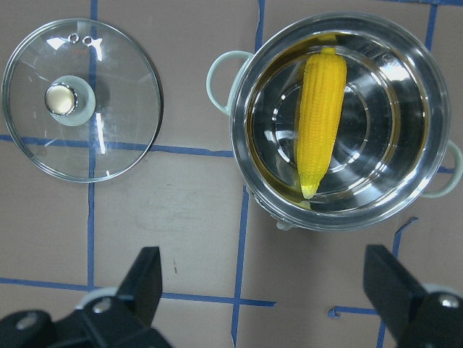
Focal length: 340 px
I'm curious how wide the lid is. [centimeters] Roughly is fine.
Answer: I'd say 24 centimeters.
Would you mind estimating how wide the pot is? [centimeters] Roughly is fine.
Answer: Roughly 23 centimeters.
How far are the corn at x=321, y=115 and the pot at x=241, y=137 from each other? [centimeters] Roughly is fine.
Answer: Roughly 10 centimeters.
What's the depth to the pot? [centimeters] Roughly is fine.
Answer: Its depth is about 38 centimeters.
